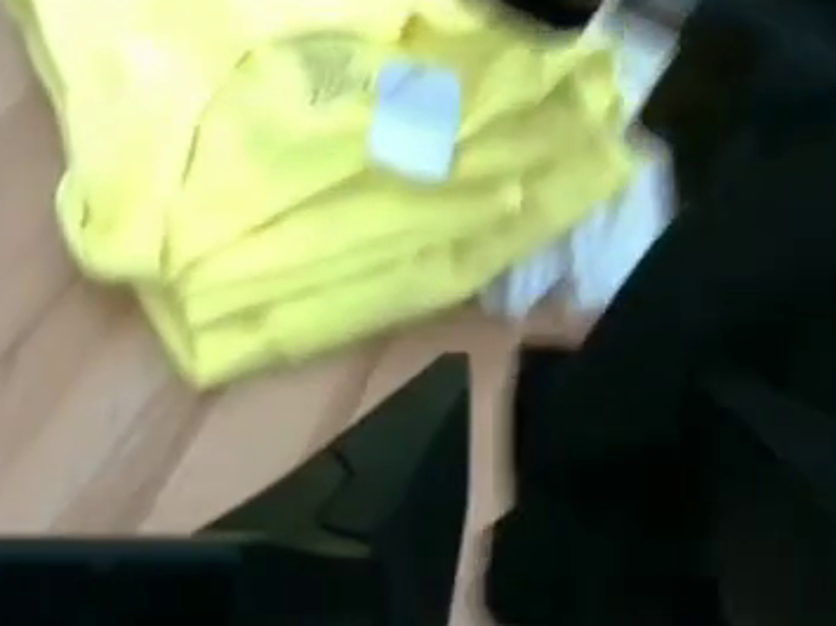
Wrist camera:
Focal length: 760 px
(1) Aligning with the yellow cloth seen at x=213, y=31. Lateral correction? Vertical correction? [mm] Answer in a sentence.
Solution: To line the gripper up with the yellow cloth seen at x=213, y=31, it should move 129mm left and 30mm up.
(2) I need to line up with the white tag seen at x=415, y=118. How far sideways? [mm] Answer in a sentence.
Solution: Relative to the jaws, the side-to-side position of the white tag seen at x=415, y=118 is 41mm left.
(3) If the end effector travels 100mm straight along where it's pointed, does it stop short of the white tag seen at x=415, y=118?
Solution: yes
(4) In gripper-forward terms, how far away is the yellow cloth seen at x=213, y=31 from the tips? [mm] Answer in a sentence.
Solution: The fingertips would draw level with the yellow cloth seen at x=213, y=31 after a forward move of 236mm.
